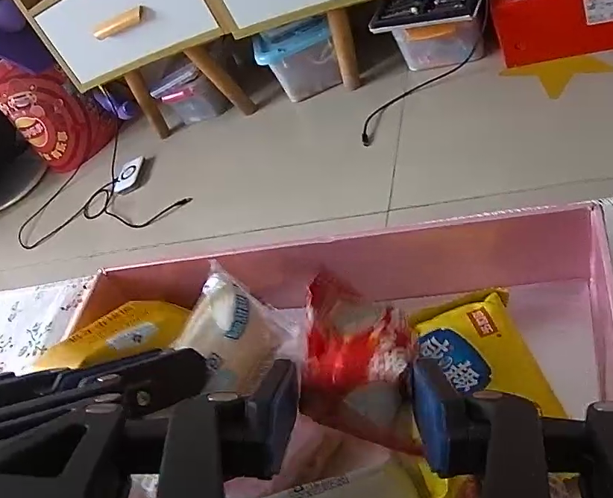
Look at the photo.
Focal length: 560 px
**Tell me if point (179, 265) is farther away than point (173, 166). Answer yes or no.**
No.

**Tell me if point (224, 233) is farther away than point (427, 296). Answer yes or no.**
Yes.

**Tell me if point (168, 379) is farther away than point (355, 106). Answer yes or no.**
No.

